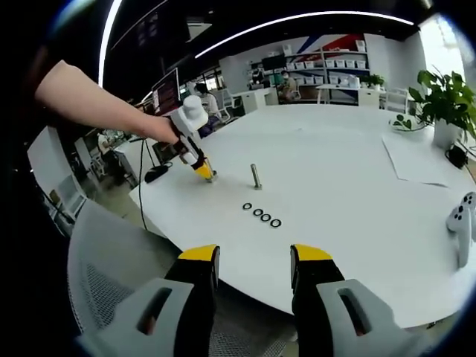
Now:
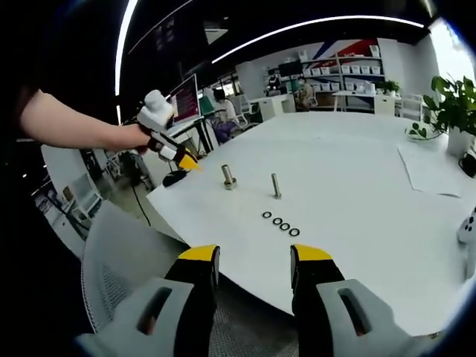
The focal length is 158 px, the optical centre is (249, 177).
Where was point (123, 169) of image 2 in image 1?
[106, 168]
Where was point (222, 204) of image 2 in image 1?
[202, 198]
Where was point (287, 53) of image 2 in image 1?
[271, 48]
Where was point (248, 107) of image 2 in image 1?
[231, 101]
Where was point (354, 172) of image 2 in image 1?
[336, 161]
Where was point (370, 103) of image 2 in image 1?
[353, 96]
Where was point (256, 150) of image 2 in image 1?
[237, 142]
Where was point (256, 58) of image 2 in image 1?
[239, 52]
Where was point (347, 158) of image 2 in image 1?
[329, 148]
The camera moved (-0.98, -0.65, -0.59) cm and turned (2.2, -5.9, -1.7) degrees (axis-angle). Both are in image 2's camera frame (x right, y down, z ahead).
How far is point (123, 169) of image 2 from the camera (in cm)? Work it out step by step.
Same point in image 1: (106, 168)
Lens distortion: too large to triangulate
Depth by eye ≈ 293.9 cm
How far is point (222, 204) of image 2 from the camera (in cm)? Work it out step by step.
Same point in image 1: (202, 198)
Lens distortion: small
Corrected for the turn = (202, 198) rotated by (-2.2, 5.9, 1.7) degrees = (218, 202)
Parallax in x = 218 - 222 = -4 px, too small to triangulate
Depth by eye ≈ 38.5 cm
